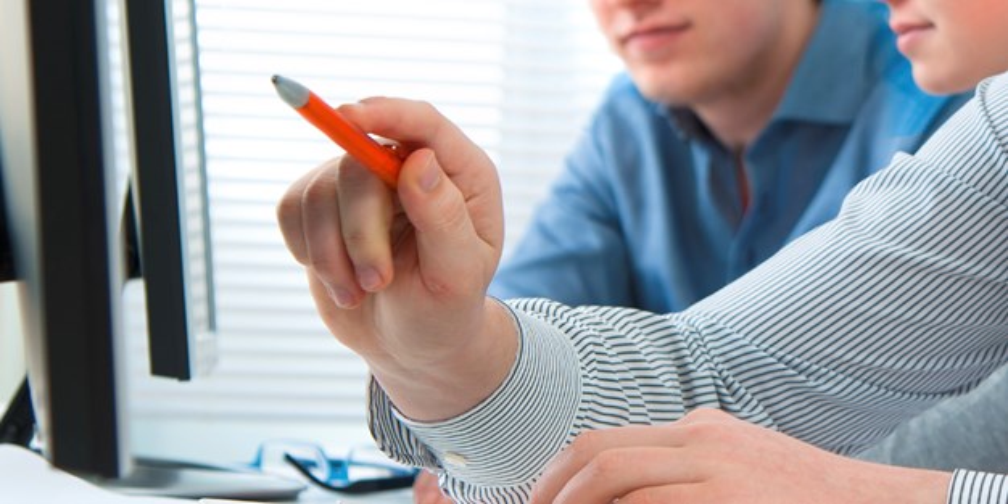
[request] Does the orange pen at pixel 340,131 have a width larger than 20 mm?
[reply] No.
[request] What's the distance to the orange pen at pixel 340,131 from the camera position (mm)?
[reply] 878 mm.
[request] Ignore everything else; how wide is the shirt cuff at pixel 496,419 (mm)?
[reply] 92 mm.
